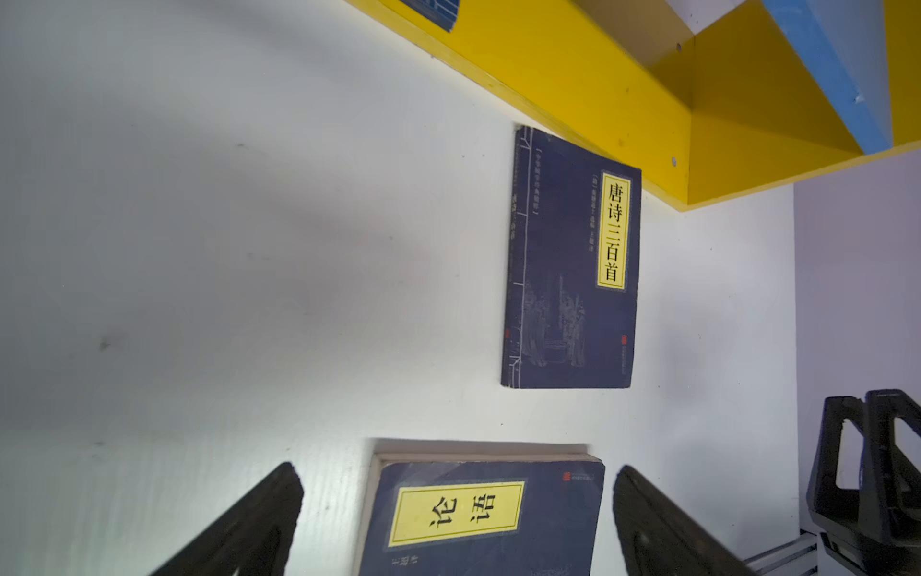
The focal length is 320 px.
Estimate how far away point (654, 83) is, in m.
0.33
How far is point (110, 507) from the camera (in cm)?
13.4
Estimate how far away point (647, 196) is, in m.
0.33
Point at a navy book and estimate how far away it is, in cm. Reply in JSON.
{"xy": [573, 234], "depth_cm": 26.9}
